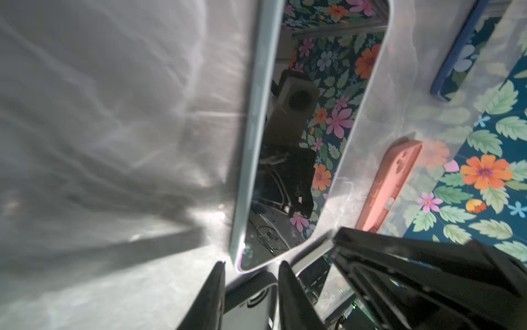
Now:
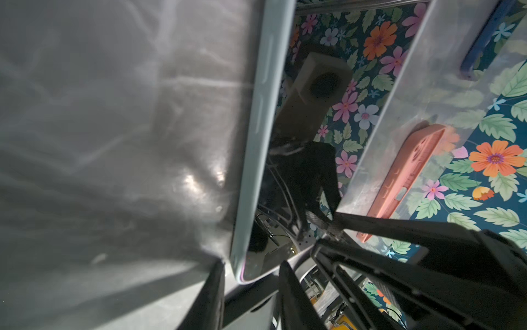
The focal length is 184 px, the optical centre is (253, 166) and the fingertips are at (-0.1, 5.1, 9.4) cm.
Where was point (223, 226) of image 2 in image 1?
[224, 221]
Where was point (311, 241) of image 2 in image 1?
[300, 240]
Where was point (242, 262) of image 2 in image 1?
[239, 252]
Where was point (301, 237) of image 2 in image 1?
[290, 236]
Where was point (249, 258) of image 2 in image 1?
[245, 249]
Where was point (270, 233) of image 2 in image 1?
[263, 231]
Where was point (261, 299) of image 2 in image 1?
[256, 291]
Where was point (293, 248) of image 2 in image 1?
[283, 244]
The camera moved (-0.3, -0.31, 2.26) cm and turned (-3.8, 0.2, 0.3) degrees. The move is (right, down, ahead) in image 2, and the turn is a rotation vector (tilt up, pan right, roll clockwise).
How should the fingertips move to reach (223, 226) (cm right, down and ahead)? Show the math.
Same point in image 1: (224, 221)
Lens distortion: small
Corrected for the turn = (224, 221) rotated by (3.8, -0.2, -0.3) degrees = (224, 208)
Parallax in y = 208 - 226 = -18 px
Pixels from centre = 208 - 166 = 42 px
Depth = (focal length · move down - pixels from centre · move ahead) / parallax = (184 · (-0.31) - 42 · 2.26) / (-18) = (-57.04 - 94.92) / (-18) = -151.96 / (-18) = 8.4 cm
Right of the camera ≈ -1.4 cm
Down from the camera ≈ 2.6 cm
Offset = (right, down, depth) - fingertips = (-1.4, 2.6, 8.4) - (-0.1, 5.1, 9.4) = (-1.3, -2.5, -1.0) cm
Would the fingertips close on that exact spot? no
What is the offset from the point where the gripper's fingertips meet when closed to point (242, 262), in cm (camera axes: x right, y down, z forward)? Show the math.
Same point in image 1: (239, 252)
Lens distortion: small
Corrected for the turn = (239, 252) rotated by (3.8, -0.2, -0.3) degrees = (239, 238)
Parallax in y = 238 - 262 = -24 px
Pixels from centre = 238 - 166 = 72 px
Depth = (focal length · move down - pixels from centre · move ahead) / parallax = (184 · (-0.31) - 72 · 2.26) / (-24) = (-57.04 - 162.72) / (-24) = -219.76 / (-24) = 9.2 cm
Right of the camera ≈ -0.5 cm
Down from the camera ≈ 4.5 cm
Offset = (right, down, depth) - fingertips = (-0.5, 4.5, 9.2) - (-0.1, 5.1, 9.4) = (-0.4, -0.6, -0.2) cm
Would the fingertips close on that exact spot? yes
